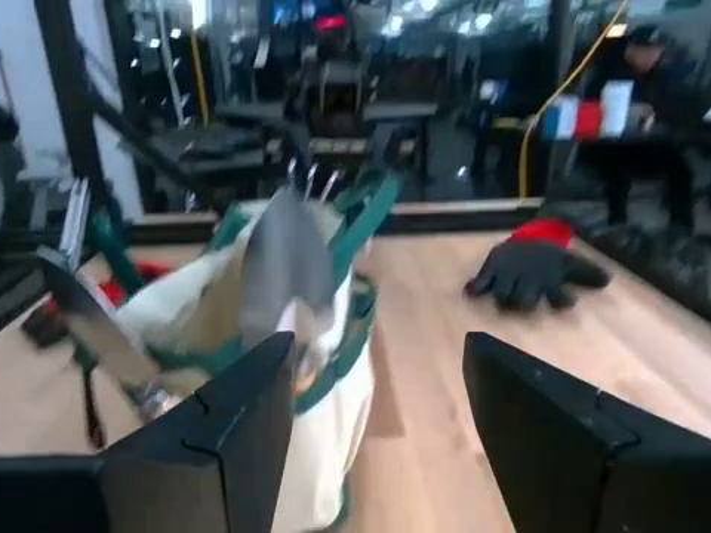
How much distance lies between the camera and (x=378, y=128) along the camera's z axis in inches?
21.54

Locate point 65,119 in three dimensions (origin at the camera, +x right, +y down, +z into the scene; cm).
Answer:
(-41.0, -20.8, 66.9)

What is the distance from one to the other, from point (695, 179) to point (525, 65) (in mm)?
1554

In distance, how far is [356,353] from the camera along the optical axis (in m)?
0.247

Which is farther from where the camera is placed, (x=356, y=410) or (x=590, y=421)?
(x=356, y=410)

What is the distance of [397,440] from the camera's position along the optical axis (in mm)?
342

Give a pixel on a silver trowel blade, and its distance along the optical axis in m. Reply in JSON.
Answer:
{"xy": [282, 274], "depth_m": 0.190}

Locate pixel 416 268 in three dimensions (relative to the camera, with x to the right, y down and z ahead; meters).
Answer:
(0.082, 0.003, 0.649)

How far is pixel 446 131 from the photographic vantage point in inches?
151.96

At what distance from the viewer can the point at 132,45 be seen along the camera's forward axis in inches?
134.17

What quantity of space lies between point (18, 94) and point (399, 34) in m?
2.763

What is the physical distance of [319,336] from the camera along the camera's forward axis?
21.7 cm

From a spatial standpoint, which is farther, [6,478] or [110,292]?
[110,292]

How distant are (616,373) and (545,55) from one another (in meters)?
3.706

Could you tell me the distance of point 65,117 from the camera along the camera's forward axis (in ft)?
2.192

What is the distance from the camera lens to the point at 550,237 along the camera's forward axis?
26.36 inches

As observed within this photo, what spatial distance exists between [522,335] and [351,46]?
0.362 metres
